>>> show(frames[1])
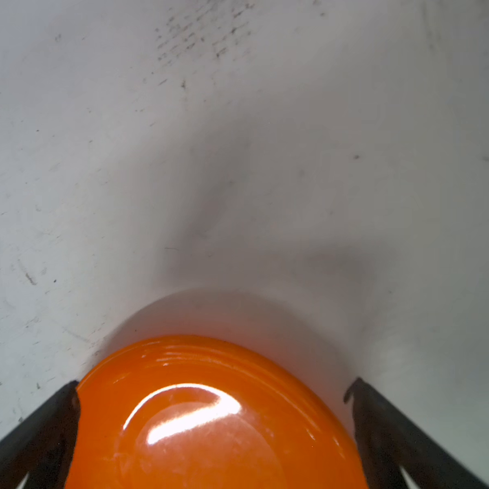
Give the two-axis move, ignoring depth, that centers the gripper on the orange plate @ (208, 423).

3 millimeters left, 41 millimeters down.

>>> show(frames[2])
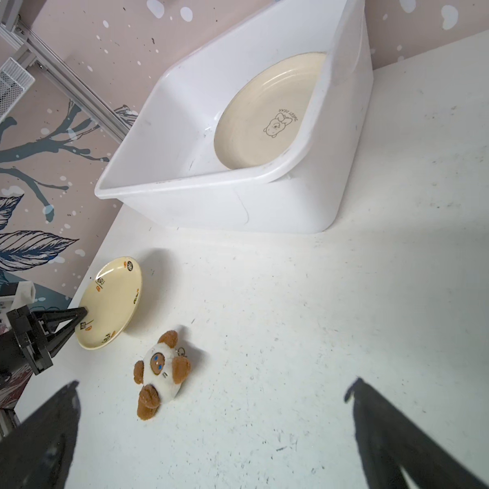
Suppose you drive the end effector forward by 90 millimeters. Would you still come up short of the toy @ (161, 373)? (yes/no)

Yes.

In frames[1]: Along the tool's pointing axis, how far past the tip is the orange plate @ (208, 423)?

Approximately 17 millimeters.

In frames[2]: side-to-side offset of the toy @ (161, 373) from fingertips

68 millimeters left.

